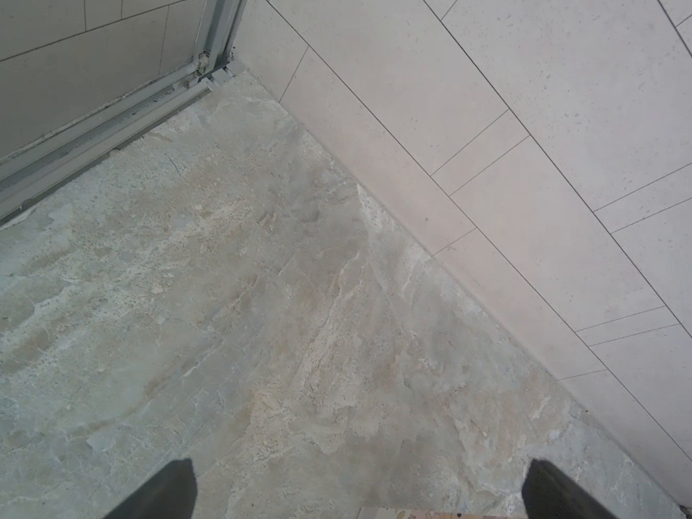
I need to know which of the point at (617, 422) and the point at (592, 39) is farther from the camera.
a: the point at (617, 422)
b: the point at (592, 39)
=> a: the point at (617, 422)
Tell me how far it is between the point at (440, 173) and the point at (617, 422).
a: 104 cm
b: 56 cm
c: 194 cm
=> b: 56 cm
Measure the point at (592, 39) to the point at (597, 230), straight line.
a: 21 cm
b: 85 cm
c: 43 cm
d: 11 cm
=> a: 21 cm
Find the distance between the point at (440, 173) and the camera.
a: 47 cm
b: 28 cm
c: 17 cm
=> a: 47 cm
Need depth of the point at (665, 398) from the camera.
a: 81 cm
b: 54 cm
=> b: 54 cm
